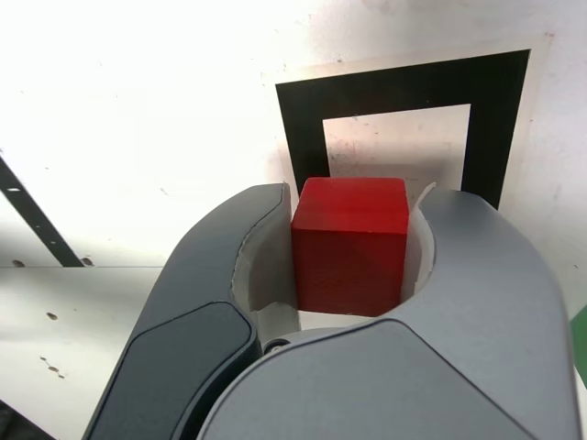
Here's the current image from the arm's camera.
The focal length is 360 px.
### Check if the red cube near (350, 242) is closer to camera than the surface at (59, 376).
Yes.

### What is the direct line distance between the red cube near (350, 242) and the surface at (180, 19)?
11.3 centimetres.

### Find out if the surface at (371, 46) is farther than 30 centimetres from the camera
No.

